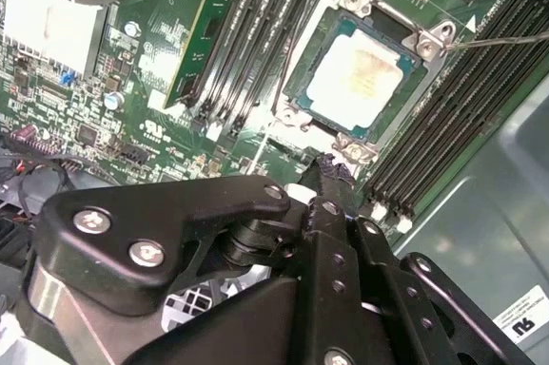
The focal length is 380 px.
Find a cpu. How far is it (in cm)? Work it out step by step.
Pixel: (363, 68)
Edge pixels: (332, 120), (377, 43)
Apparent span = sqrt((377 - 332)^2 + (120 - 43)^2) = 89 px
Physical span ≈ 4.8 cm
Depth = focal length * physical span / apparent span = 380 * 4.8 / 89 = 20.5 cm
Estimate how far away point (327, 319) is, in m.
0.071
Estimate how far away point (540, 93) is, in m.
0.210
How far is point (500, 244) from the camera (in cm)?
18.7
